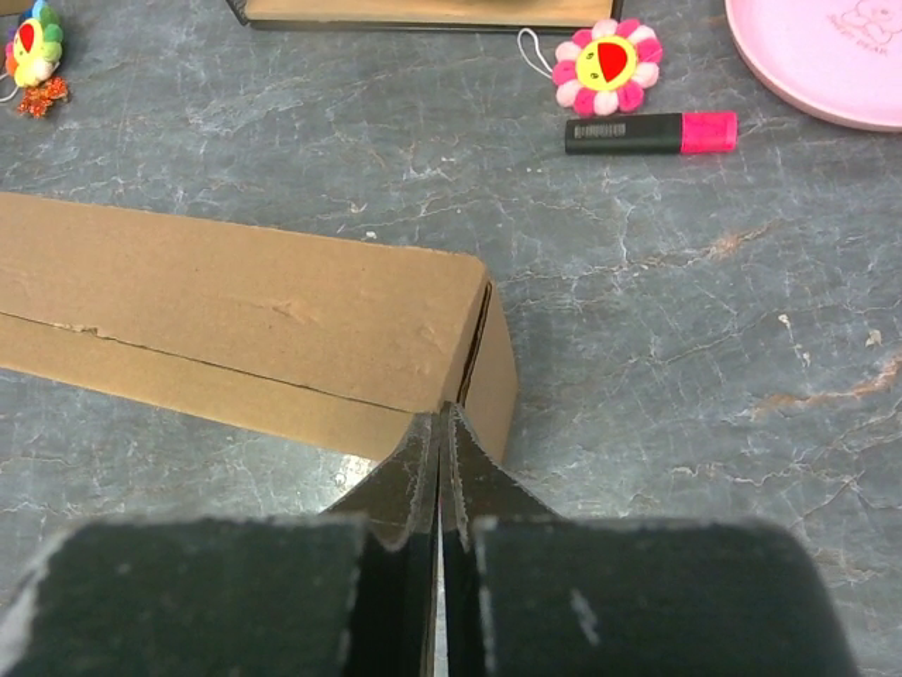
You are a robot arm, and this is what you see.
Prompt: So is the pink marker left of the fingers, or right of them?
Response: right

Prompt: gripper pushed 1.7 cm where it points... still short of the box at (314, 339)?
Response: Yes

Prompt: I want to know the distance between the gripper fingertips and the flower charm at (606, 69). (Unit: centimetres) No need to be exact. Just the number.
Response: 31

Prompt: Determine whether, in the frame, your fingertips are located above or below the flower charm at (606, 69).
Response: Below

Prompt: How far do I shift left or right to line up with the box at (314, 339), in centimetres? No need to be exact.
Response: left: 4

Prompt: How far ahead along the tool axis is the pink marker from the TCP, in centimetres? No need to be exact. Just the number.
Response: 24

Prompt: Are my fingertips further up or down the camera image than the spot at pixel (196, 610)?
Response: Up

